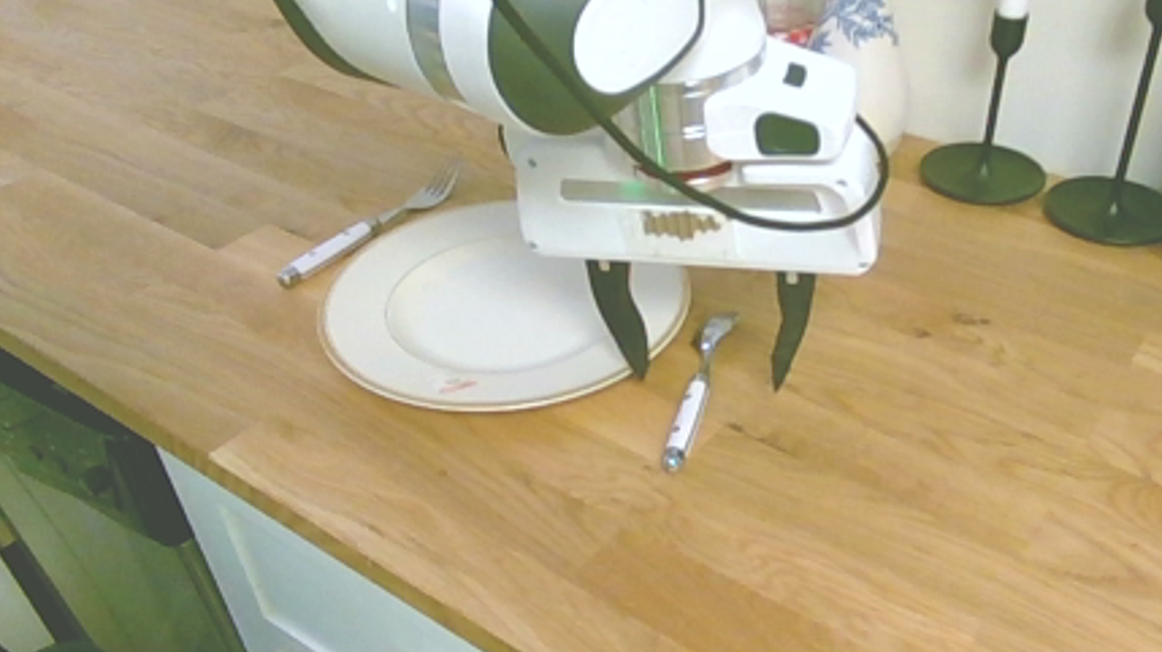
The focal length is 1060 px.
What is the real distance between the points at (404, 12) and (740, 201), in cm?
20.2
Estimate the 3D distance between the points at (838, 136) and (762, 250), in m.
0.089
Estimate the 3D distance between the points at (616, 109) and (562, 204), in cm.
15.9
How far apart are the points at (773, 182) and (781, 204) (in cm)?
1.3
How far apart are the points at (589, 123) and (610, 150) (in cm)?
12.3
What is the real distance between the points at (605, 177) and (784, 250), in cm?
10.2
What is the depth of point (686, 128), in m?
0.498
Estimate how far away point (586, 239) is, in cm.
58.7
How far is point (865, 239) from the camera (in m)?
0.542
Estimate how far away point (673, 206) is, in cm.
56.0
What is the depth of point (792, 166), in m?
0.515
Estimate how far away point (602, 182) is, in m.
0.563
